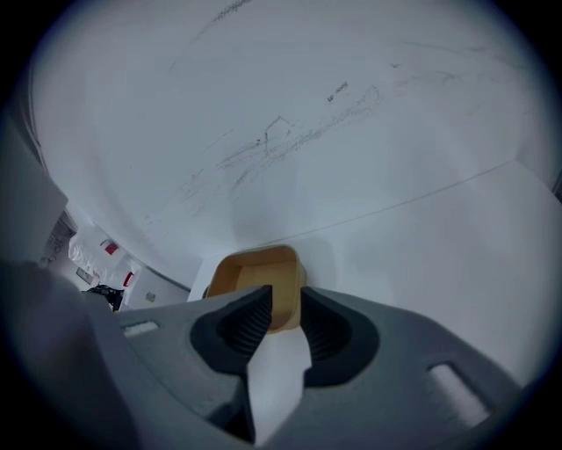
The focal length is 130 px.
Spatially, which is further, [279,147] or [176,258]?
[176,258]

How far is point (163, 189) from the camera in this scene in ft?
0.637

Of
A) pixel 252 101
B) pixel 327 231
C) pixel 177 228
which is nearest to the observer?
pixel 252 101

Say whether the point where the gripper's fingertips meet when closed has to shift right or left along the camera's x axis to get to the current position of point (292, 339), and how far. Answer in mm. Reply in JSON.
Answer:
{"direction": "right", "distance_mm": 21}

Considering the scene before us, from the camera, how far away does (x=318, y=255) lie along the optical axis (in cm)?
20.2

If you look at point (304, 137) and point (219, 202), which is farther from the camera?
point (219, 202)

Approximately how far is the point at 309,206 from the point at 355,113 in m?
0.133

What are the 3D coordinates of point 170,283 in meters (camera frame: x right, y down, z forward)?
(-0.824, 0.447, 0.765)

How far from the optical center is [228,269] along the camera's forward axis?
24.2 cm

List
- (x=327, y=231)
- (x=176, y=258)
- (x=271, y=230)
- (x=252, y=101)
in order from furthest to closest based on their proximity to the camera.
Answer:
(x=176, y=258) → (x=271, y=230) → (x=327, y=231) → (x=252, y=101)

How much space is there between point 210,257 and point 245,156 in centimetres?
32.3

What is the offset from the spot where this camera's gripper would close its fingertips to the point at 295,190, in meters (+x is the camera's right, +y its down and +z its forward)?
(0.026, -0.098, 0.073)

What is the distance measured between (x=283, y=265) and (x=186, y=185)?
210 millimetres

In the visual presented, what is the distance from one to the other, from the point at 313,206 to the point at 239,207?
0.388 ft

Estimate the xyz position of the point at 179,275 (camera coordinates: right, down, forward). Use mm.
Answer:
(-567, 290, 601)

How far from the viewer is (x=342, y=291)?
151 millimetres

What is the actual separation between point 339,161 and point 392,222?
12.3cm

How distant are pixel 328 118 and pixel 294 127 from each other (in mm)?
37

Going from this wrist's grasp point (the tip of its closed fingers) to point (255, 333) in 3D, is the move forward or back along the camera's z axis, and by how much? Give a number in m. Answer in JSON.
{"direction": "back", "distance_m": 0.028}

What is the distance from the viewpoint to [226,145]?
0.462 feet

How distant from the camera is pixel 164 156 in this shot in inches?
5.85

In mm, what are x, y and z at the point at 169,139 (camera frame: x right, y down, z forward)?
(-153, -115, 131)

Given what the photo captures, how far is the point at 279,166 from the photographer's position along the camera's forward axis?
0.157 metres

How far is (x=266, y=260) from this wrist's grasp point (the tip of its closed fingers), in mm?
125

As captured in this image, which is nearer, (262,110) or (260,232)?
(262,110)

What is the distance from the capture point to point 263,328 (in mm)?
88

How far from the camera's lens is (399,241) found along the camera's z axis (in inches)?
5.70
